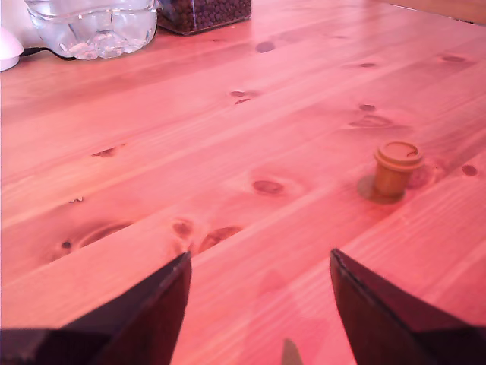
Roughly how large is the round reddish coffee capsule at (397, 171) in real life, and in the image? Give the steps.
Physical size ~ 3.7 cm
Edges: (397, 196), (398, 141)
Apparent size = sqrt((398 - 397)**2 + (196 - 141)**2) = 55 px
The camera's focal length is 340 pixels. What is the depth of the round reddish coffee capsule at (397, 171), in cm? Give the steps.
Distance from the camera = focal length * physical size / apparent size = 340 * 3.7 / 55 = 22.9 cm
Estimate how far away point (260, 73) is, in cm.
40.4
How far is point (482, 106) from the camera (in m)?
0.327
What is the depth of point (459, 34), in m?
0.481
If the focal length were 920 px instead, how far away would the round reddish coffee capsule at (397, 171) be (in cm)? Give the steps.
Distance from the camera = focal length * physical size / apparent size = 920 * 3.7 / 55 = 61.9 cm
